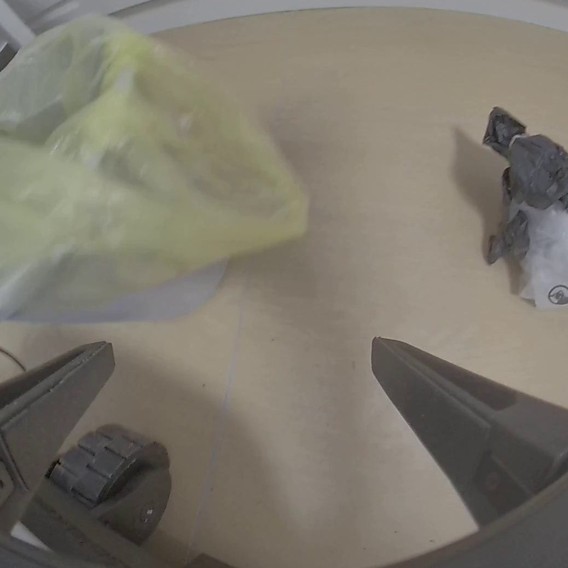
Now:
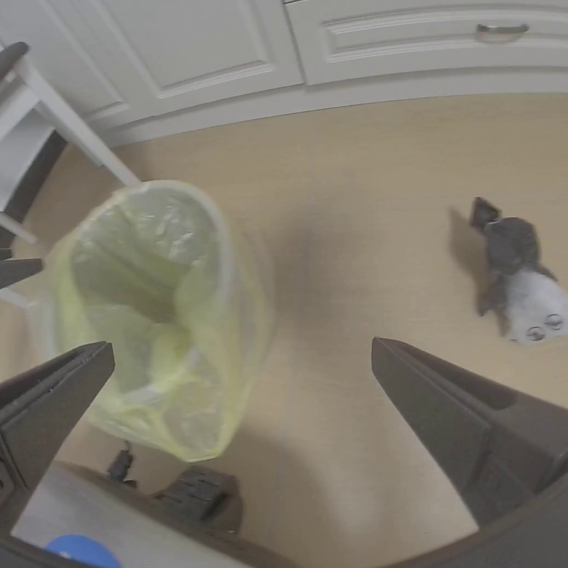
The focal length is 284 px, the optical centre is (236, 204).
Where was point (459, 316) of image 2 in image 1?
[462, 260]
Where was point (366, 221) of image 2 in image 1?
[347, 130]
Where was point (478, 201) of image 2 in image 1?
[497, 112]
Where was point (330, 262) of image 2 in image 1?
[297, 177]
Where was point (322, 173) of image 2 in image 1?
[296, 74]
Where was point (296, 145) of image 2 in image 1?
[269, 44]
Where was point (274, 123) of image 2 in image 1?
[245, 22]
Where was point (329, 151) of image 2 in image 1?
[307, 52]
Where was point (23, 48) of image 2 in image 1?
out of view
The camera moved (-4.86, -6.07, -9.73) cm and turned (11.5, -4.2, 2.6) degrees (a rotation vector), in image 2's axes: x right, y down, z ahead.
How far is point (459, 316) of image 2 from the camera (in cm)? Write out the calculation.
Same point in image 1: (462, 260)
Lens distortion: too large to triangulate
Depth by eye ≈ 31.3 cm
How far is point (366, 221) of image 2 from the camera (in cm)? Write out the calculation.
Same point in image 1: (347, 130)
Lens distortion: too large to triangulate
Depth by eye ≈ 44.7 cm
